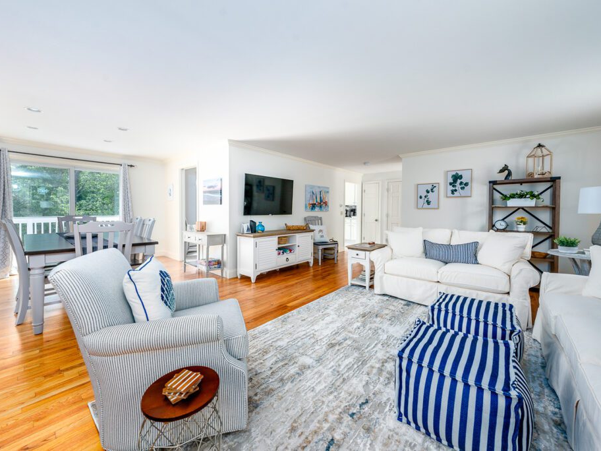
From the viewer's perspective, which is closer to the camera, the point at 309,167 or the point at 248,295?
the point at 248,295

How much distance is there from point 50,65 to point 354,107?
106 inches

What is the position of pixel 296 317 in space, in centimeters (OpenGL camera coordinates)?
(-4, -96, -279)

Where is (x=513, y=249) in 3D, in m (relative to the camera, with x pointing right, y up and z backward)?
(2.33, -0.26, -2.90)

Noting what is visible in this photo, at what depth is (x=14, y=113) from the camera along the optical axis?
125 inches

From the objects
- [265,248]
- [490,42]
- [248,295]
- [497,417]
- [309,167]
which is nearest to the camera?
[497,417]

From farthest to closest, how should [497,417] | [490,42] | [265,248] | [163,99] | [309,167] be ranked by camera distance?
[309,167]
[265,248]
[163,99]
[490,42]
[497,417]

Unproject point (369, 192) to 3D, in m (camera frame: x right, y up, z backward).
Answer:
(2.00, 0.94, -7.71)

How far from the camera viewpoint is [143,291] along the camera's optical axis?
4.53 feet

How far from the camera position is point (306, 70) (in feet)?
7.13

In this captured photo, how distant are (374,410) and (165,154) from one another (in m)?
5.73

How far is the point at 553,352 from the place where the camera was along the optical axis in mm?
1744

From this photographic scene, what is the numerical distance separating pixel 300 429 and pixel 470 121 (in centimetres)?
376

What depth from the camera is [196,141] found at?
14.6 feet

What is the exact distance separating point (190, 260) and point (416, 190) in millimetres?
4633

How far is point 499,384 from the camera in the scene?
120cm

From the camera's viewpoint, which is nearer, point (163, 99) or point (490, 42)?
point (490, 42)

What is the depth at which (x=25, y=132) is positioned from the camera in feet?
13.1

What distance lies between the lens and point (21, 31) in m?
1.70

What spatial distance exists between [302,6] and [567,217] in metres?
4.66

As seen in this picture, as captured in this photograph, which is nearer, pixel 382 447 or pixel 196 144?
pixel 382 447

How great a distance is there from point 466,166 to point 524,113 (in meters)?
1.59

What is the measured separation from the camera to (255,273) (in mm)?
4258
